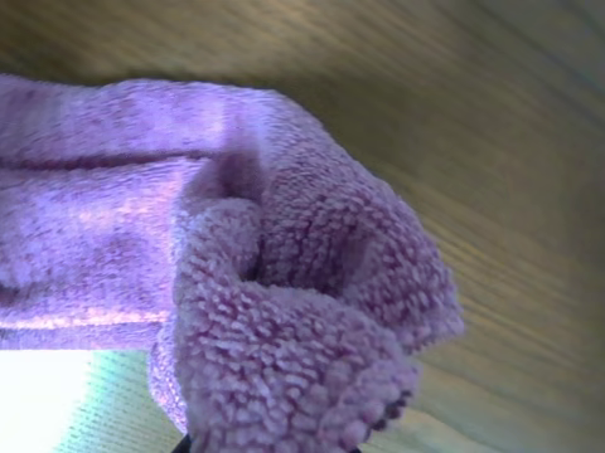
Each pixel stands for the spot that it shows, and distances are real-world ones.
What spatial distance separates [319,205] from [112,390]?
0.504 feet

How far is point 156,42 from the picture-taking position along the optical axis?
0.17 m

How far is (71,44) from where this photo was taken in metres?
0.16

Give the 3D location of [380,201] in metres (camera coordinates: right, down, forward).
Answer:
(0.021, -0.007, 0.118)

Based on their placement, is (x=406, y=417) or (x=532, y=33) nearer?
(x=532, y=33)

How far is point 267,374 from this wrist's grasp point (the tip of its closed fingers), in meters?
0.02

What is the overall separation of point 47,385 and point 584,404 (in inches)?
11.74

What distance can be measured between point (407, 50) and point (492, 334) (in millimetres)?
155

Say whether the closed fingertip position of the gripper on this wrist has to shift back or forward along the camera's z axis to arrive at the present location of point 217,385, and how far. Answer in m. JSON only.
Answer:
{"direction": "back", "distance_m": 0.021}

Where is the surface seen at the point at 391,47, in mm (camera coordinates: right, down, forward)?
(40, -83, 192)

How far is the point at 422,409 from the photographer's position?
23.5cm

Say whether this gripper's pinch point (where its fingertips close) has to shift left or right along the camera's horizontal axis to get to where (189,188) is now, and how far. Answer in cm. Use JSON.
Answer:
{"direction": "left", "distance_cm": 3.8}

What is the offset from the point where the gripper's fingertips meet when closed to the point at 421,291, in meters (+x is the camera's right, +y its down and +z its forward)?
(0.040, -0.018, 0.010)

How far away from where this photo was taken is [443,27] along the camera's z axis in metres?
0.20

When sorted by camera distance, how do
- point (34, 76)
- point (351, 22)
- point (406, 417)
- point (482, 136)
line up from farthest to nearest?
point (406, 417) > point (482, 136) > point (351, 22) > point (34, 76)

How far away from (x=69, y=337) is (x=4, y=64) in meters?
0.12

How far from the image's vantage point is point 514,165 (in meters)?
0.22

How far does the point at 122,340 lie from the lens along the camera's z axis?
7.24 inches

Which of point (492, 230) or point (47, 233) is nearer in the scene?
point (47, 233)

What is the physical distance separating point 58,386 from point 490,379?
0.23 meters

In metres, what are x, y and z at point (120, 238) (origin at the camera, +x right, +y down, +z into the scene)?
(-0.080, 0.005, 0.172)

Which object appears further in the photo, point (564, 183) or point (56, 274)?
point (564, 183)

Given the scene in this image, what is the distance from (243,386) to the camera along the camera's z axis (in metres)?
0.07

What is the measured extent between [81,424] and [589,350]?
28.1cm

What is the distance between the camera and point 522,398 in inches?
9.73

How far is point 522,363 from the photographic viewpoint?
24.2cm

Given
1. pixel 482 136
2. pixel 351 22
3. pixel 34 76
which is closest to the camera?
pixel 34 76
